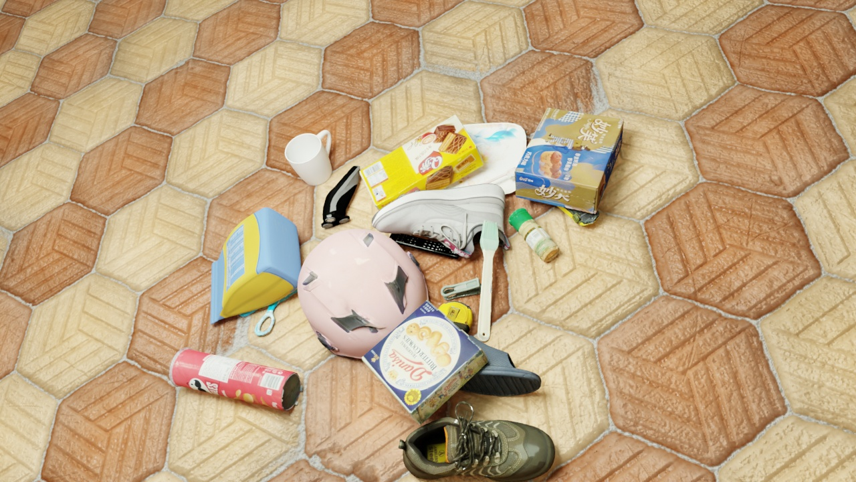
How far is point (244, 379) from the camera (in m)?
1.060
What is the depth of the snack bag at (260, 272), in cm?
120.3
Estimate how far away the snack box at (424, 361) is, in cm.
95.7
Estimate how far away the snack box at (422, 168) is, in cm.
123.9
